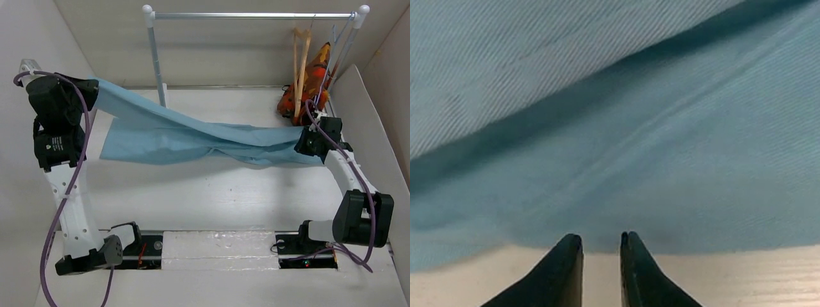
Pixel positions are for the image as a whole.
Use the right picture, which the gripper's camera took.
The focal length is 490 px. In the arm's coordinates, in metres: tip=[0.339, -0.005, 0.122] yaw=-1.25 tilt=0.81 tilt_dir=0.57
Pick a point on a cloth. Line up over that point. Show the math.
Cloth: at (592, 65)
Going straight down, the gripper lands at: (651, 203)
Gap right in the image ~ -0.010 m
Gap up in the image ~ 0.057 m
Image right, in the arm's axes = (cos(yaw), sin(yaw)) = (cos(-1.25), sin(-1.25)) = (0.315, -0.949)
Image up, in the arm's axes = (-sin(yaw), cos(yaw)) = (0.949, 0.315)
Move = gap right * image right + gap up * image up = -0.010 * (0.315, -0.949) + 0.057 * (0.949, 0.315) = (0.051, 0.027) m
New position = tip + move = (0.339, -0.005) + (0.051, 0.027) = (0.390, 0.022) m
Distance to move = sqrt(0.051**2 + 0.027**2) = 0.058 m
Already lined up (within 0.02 m)? 0.058 >= 0.02, so no
